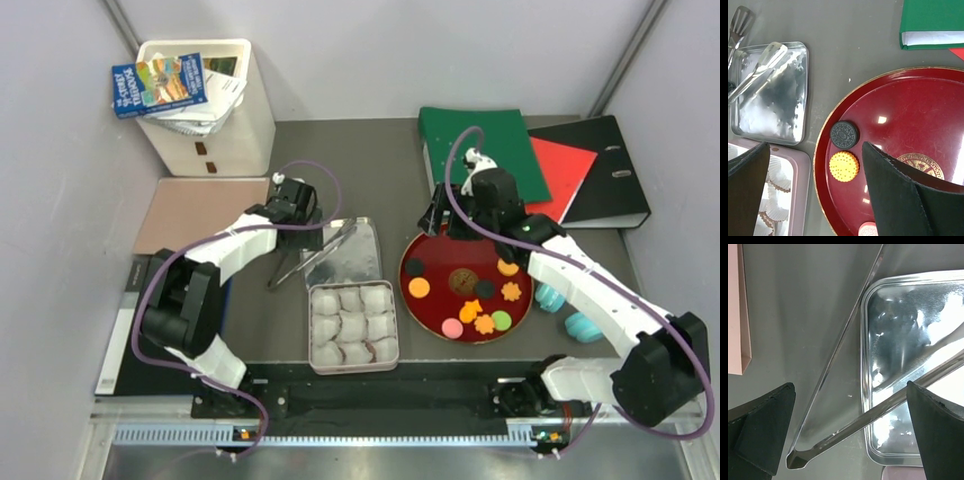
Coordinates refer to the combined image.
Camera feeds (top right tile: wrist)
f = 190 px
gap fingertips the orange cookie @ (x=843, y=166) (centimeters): 17
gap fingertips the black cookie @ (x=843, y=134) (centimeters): 16
